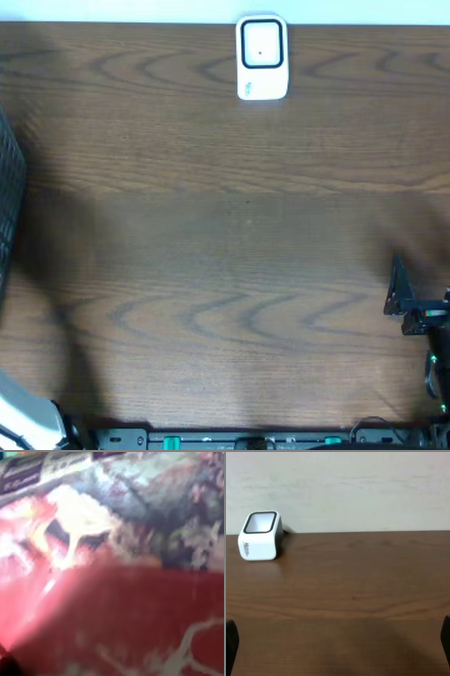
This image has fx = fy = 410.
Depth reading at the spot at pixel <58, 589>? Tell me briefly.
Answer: 7.1 centimeters or so.
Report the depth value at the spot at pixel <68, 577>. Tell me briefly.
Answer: 7.0 centimeters, roughly.
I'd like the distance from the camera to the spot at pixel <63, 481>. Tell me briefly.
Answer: Looks like 7.0 centimeters.
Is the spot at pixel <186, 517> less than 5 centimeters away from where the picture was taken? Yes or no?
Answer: No
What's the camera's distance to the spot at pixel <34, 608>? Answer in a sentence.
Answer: It's 7.3 centimeters away.
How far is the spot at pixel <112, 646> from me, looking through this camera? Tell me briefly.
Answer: Around 7.2 centimeters.
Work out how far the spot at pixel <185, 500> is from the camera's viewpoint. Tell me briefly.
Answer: 6.3 centimeters, roughly.
